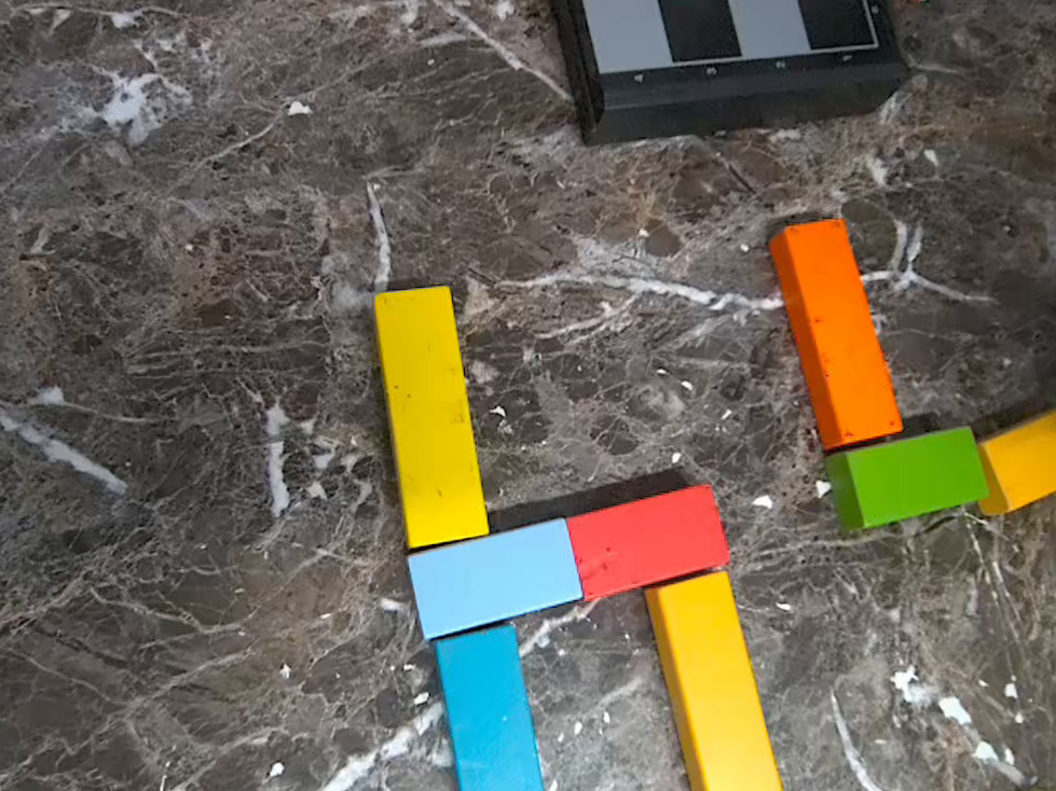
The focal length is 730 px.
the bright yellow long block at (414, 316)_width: 2.9 centimetres
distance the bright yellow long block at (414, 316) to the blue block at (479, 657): 12.0 centimetres
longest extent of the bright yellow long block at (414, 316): 9.0 centimetres
